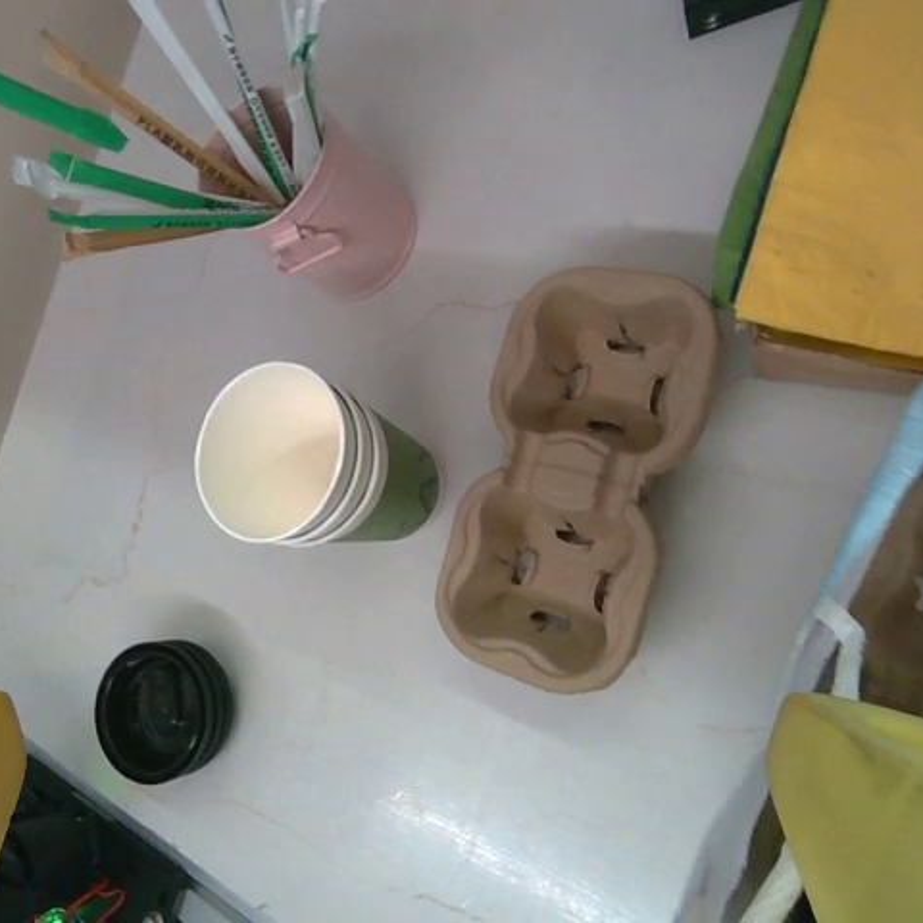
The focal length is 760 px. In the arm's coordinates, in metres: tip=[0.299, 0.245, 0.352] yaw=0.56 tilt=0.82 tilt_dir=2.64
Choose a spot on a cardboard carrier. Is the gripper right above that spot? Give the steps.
Cardboard carrier: at (581, 481)
Spot straight below the gripper: (698, 657)
Gap right in the picture ≈ -0.041 m
Gap up in the picture ≈ 0.085 m
Picture right, in the arm's axes = (cos(yaw), sin(yaw)) = (cos(0.56), sin(0.56)) = (0.847, 0.531)
Picture up, in the arm's axes = (-sin(yaw), cos(yaw)) = (-0.531, 0.847)
Move = gap right × picture right + gap up × picture up = -0.041 × (0.847, 0.531) + 0.085 × (-0.531, 0.847) = (-0.080, 0.050) m
New position = tip + move = (0.299, 0.245) + (-0.080, 0.050) = (0.219, 0.295) m
Distance to move = √((-0.080)² + 0.050²) = 0.094 m
Lined up (within 0.02 m)? 0.094 ≥ 0.02, so no
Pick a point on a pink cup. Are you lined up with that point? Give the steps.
Pink cup: at (341, 202)
Spot straight below the gripper: (698, 657)
Gap right in the picture ≈ -0.164 m
Gap up in the picture ≈ 0.256 m
Picture right, in the arm's axes = (cos(yaw), sin(yaw)) = (cos(0.56), sin(0.56)) = (0.847, 0.531)
Picture up, in the arm's axes = (-sin(yaw), cos(yaw)) = (-0.531, 0.847)
Move = gap right × picture right + gap up × picture up = -0.164 × (0.847, 0.531) + 0.256 × (-0.531, 0.847) = (-0.275, 0.130) m
New position = tip + move = (0.299, 0.245) + (-0.275, 0.130) = (0.024, 0.375) m
Distance to move = √((-0.275)² + 0.130²) = 0.304 m
Lined up (within 0.02 m)? 0.304 ≥ 0.02, so no
